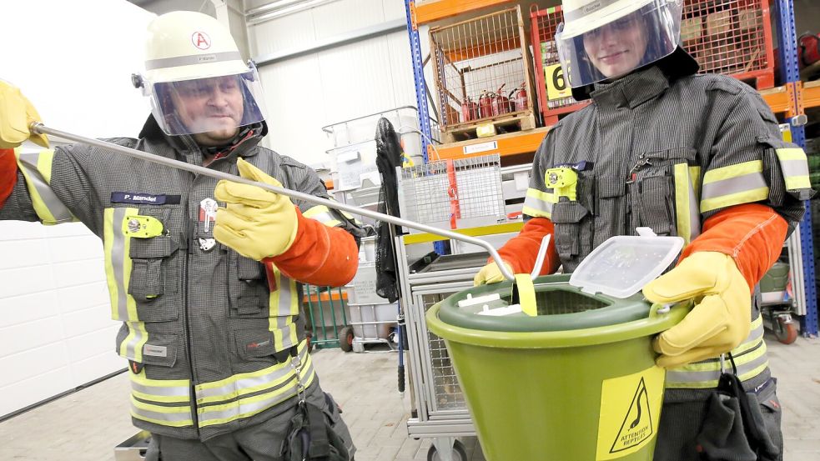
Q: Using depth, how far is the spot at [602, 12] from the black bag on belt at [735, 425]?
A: 97.0 centimeters
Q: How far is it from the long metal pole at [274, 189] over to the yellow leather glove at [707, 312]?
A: 80.9 centimeters
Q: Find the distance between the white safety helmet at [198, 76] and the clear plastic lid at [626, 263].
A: 110.6 centimeters
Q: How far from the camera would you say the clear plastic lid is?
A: 102.9 centimeters
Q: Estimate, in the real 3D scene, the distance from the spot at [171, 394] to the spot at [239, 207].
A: 50.9 centimeters
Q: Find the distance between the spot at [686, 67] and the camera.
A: 127.7 centimeters
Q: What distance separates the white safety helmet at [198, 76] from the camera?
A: 130.8 centimeters
